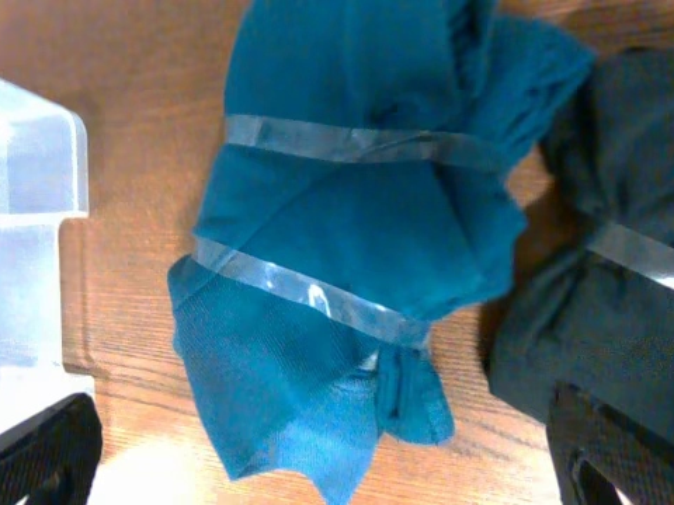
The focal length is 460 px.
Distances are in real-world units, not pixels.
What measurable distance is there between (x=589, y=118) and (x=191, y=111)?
0.20 meters

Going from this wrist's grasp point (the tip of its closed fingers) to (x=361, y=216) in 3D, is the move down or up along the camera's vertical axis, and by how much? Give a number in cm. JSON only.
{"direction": "up", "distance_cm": 4.8}

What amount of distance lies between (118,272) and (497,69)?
232 millimetres

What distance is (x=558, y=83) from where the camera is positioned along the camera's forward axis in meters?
0.18

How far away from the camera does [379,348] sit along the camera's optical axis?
0.571ft

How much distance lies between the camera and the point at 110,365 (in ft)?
0.90

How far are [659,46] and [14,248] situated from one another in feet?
1.04

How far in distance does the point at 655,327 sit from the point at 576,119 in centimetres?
8.2

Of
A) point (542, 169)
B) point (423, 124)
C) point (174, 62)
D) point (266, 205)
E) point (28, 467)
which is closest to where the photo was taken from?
point (28, 467)

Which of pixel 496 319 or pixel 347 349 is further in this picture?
pixel 496 319

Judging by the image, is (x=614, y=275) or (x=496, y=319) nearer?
(x=614, y=275)

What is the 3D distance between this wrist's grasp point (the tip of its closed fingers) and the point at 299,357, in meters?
0.09

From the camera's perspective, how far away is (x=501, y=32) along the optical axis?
16.3 cm

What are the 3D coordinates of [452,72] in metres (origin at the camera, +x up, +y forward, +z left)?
(0.057, 0.146, -0.036)

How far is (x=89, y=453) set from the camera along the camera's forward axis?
0.289 feet

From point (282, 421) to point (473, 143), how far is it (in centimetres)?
13.0

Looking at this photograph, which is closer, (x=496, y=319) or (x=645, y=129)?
(x=645, y=129)

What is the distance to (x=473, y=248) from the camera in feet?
0.53

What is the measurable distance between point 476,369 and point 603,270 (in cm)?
7.2

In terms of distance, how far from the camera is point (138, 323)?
267 millimetres

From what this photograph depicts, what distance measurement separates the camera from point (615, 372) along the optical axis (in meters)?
0.17

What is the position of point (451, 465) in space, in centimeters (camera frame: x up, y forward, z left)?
(-10.0, 21.8, -5.3)

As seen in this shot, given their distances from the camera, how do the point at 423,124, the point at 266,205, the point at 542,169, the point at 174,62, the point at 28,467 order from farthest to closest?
the point at 174,62 → the point at 542,169 → the point at 266,205 → the point at 423,124 → the point at 28,467

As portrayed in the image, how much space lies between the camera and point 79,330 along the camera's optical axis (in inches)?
11.05

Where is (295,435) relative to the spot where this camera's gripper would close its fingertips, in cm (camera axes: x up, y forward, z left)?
(-4.3, 9.7, 1.0)

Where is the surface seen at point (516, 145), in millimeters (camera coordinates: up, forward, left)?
(40, 173, -66)

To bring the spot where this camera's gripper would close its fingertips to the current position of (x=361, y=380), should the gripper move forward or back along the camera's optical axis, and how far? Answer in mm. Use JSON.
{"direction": "forward", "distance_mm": 80}
